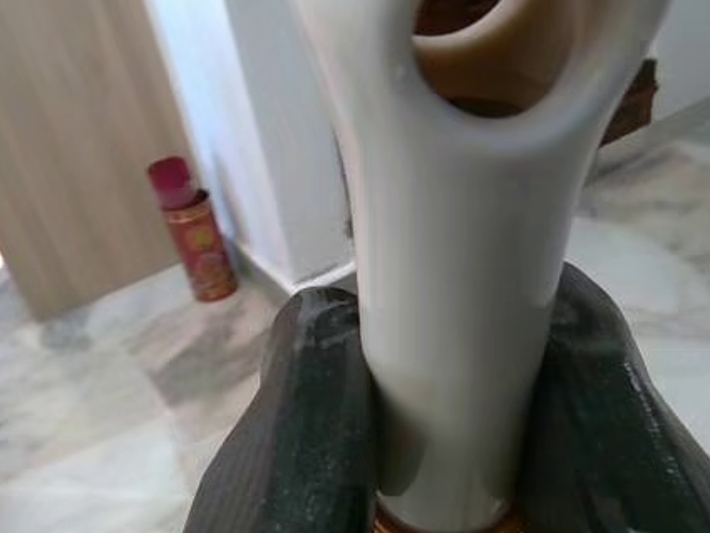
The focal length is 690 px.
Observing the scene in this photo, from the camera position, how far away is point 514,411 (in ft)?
0.239

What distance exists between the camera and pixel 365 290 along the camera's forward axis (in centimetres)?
7.1

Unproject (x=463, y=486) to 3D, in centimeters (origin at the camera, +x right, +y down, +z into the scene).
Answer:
(1.3, 2.6, 8.1)

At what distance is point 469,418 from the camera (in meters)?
0.073

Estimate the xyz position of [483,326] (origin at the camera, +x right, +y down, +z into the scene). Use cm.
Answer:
(1.2, 0.6, 6.6)

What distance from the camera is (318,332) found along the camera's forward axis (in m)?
0.079

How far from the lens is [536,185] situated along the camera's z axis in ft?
0.196

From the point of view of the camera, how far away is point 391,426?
0.079 meters

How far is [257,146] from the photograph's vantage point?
1.148 m

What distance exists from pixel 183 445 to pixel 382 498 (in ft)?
3.697

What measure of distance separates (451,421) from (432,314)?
15 millimetres

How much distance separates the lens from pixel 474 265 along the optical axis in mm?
62

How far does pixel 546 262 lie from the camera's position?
0.065 metres

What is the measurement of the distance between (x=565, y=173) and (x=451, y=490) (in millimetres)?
42

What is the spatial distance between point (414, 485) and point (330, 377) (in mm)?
21

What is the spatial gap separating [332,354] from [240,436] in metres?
0.013

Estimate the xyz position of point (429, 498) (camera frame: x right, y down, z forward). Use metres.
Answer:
(0.009, 0.029, 0.084)
